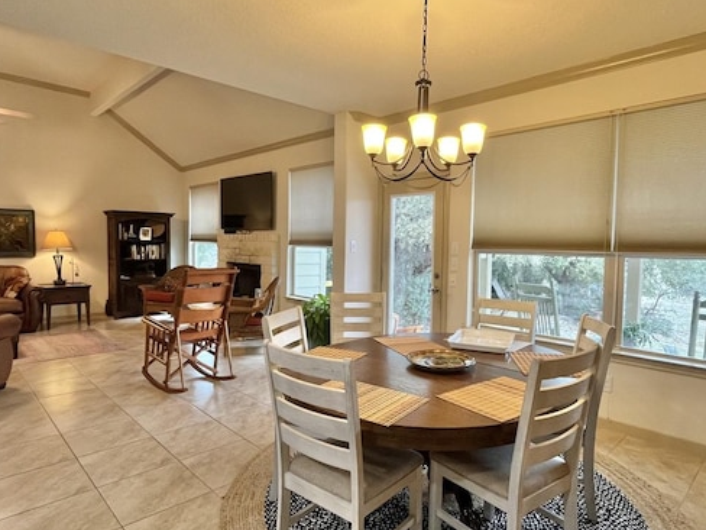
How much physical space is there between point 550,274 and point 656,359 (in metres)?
0.90

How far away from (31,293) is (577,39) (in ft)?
21.9

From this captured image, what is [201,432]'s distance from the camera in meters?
3.00

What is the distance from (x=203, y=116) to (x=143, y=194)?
2290 millimetres

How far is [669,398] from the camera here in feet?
9.21

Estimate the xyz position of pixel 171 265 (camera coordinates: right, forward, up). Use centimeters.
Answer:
(-322, 791, -2)

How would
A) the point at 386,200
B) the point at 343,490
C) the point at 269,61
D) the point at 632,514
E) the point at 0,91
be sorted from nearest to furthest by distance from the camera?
the point at 343,490 → the point at 632,514 → the point at 269,61 → the point at 386,200 → the point at 0,91

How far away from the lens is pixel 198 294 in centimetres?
378

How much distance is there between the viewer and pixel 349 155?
4373 mm

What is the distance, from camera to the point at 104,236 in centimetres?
716

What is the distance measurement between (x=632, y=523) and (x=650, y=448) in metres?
0.94

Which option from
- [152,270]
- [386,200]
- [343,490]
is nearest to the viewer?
[343,490]

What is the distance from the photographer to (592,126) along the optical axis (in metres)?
3.08

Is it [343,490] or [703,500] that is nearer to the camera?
[343,490]

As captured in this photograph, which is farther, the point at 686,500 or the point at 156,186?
the point at 156,186

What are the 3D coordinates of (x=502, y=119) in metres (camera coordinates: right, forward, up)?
(1.22, 3.56, 1.18)

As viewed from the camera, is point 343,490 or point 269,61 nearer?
point 343,490

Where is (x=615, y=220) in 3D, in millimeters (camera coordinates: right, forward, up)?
(1811, 2992, 303)

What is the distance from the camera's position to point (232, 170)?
682cm

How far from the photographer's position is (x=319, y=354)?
2266 millimetres

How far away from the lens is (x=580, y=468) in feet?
7.06

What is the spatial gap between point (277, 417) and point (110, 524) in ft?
3.47

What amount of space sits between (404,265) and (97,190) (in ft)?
17.8
